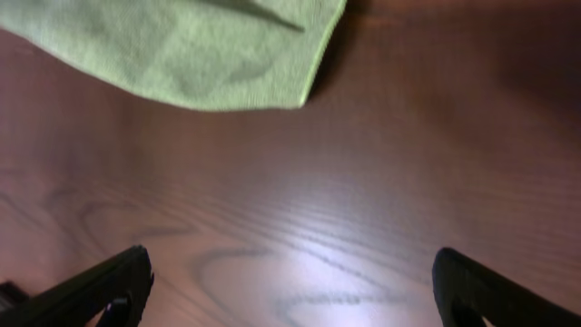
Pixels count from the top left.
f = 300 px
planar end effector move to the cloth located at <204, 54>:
69mm left, then 51mm up
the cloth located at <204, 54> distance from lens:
240mm
